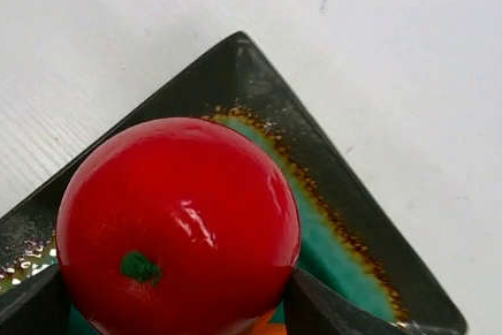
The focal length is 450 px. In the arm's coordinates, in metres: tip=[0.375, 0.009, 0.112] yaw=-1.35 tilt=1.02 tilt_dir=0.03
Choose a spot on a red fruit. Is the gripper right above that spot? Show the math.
Red fruit: at (180, 236)
Going straight down, the gripper lands at: (178, 277)
Offset right in the picture ~ -0.008 m
Offset up in the picture ~ 0.011 m
Picture right, in the arm's axes = (cos(yaw), sin(yaw)) = (cos(-1.35), sin(-1.35)) = (0.219, -0.976)
Picture up, in the arm's axes = (-sin(yaw), cos(yaw)) = (0.976, 0.219)
Move = offset right * picture right + offset up * picture up = -0.008 * (0.219, -0.976) + 0.011 * (0.976, 0.219) = (0.009, 0.010) m
Target = tip + move = (0.375, 0.009) + (0.009, 0.010) = (0.384, 0.019) m
Distance to move = sqrt(0.009**2 + 0.010**2) = 0.013 m
Lined up (within 0.02 m)? 0.013 < 0.02, so yes
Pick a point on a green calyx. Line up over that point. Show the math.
Green calyx: at (136, 265)
Going straight down, the gripper lands at: (178, 277)
Offset right in the picture ~ -0.018 m
Offset up in the picture ~ 0.004 m
Picture right, in the arm's axes = (cos(yaw), sin(yaw)) = (cos(-1.35), sin(-1.35)) = (0.219, -0.976)
Picture up, in the arm's axes = (-sin(yaw), cos(yaw)) = (0.976, 0.219)
Move = offset right * picture right + offset up * picture up = -0.018 * (0.219, -0.976) + 0.004 * (0.976, 0.219) = (0.000, 0.018) m
Target = tip + move = (0.375, 0.009) + (0.000, 0.018) = (0.375, 0.027) m
Distance to move = sqrt(0.000**2 + 0.018**2) = 0.018 m
Already lined up (within 0.02 m)? 0.018 < 0.02, so yes
